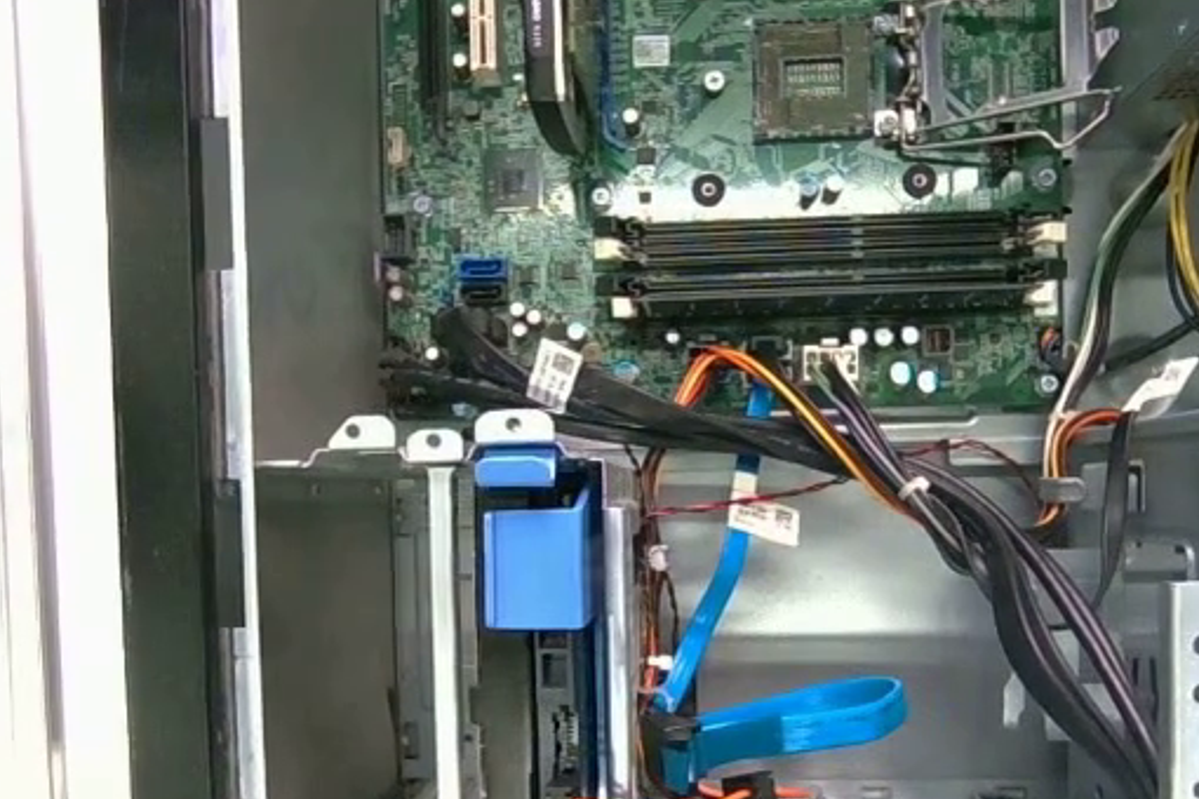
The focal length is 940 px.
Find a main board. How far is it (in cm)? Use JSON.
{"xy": [642, 163], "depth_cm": 33.9}
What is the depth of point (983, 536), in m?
0.273
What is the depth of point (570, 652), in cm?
21.0
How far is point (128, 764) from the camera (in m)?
0.197
